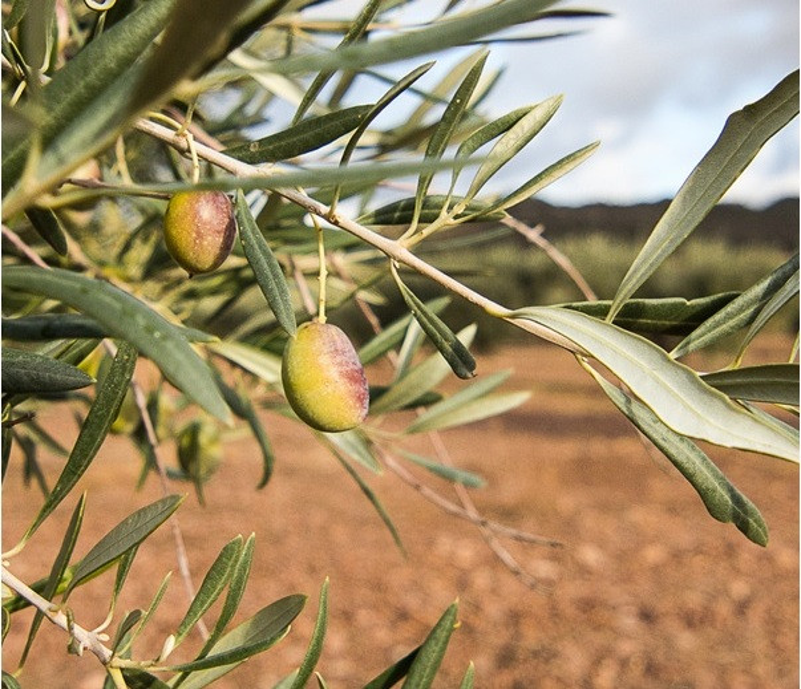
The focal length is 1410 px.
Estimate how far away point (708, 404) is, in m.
0.243
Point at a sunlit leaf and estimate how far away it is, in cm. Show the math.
Location: (90, 430)
Edge pixels: (29, 536), (133, 348)
Size in pixels = √((133 - 29)² + (536 - 348)²) = 215 px
True size ≈ 4.4 cm
Distance from the camera = focal length · true size / size in pixels = 1410 · 4.4 / 215 = 28.9 cm
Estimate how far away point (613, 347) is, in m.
0.251
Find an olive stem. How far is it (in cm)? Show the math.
Location: (359, 231)
Edge pixels: (140, 120), (574, 351)
Size in pixels = √((574 - 140)² + (351 - 120)²) = 492 px
True size ≈ 9.7 cm
Distance from the camera = focal length · true size / size in pixels = 1410 · 9.7 / 492 = 27.8 cm
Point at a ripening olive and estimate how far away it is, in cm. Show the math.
Location: (324, 379)
Edge pixels: (304, 323), (343, 429)
Size in pixels = √((343 - 304)² + (429 - 323)²) = 113 px
True size ≈ 2.3 cm
Distance from the camera = focal length · true size / size in pixels = 1410 · 2.3 / 113 = 28.7 cm
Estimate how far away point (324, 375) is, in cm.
28.4
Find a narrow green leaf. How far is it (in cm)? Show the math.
Location: (125, 327)
Edge pixels: (11, 266), (229, 412)
Size in pixels = √((229 - 11)² + (412 - 266)²) = 262 px
True size ≈ 4.0 cm
Distance from the camera = focal length · true size / size in pixels = 1410 · 4.0 / 262 = 21.5 cm
